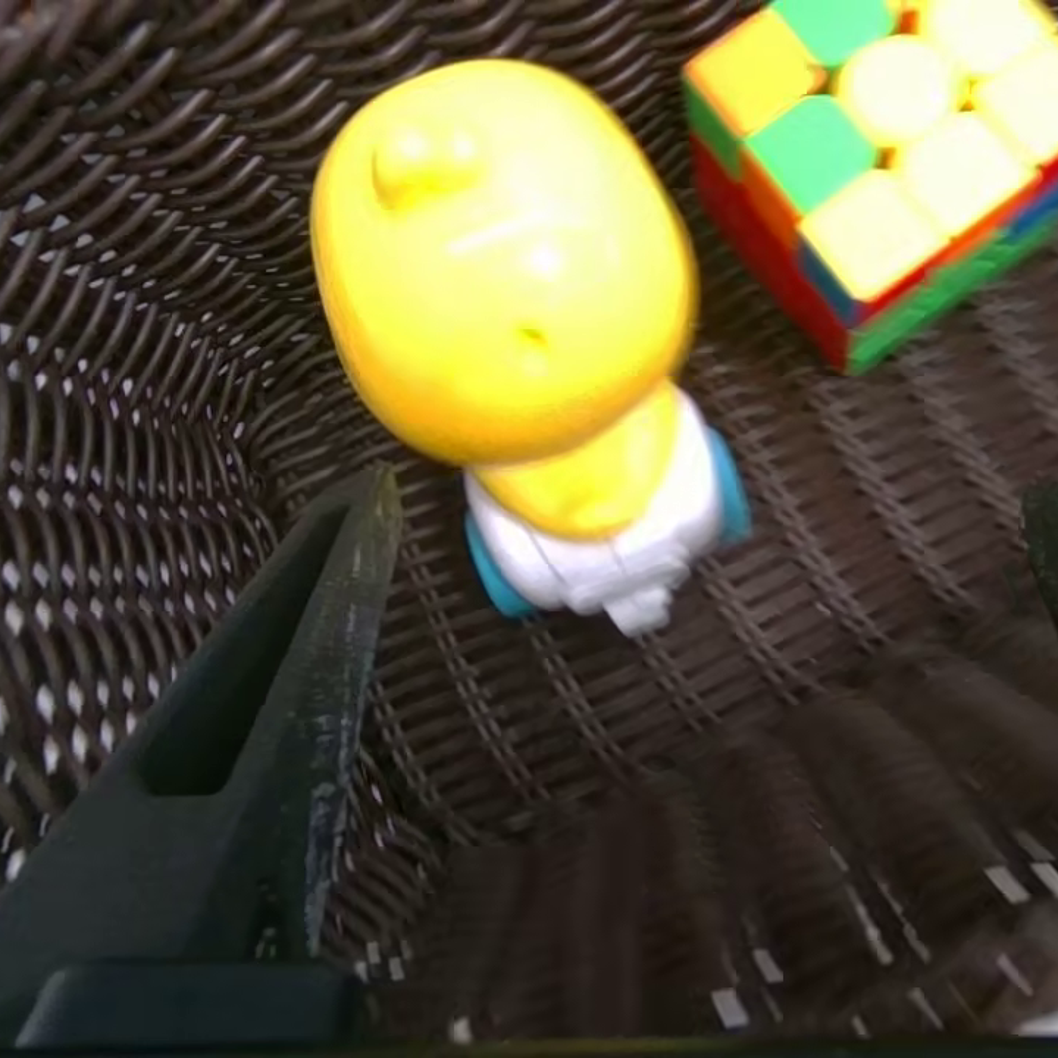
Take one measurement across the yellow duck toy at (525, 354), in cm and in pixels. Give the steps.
Real size ~ 4.7 cm
Opposite edges: (362, 399), (695, 308)
Size in pixels = sqrt((695 - 362)**2 + (399 - 308)**2) = 345 px
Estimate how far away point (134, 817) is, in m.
0.075
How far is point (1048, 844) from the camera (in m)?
0.133
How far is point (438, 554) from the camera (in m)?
0.224
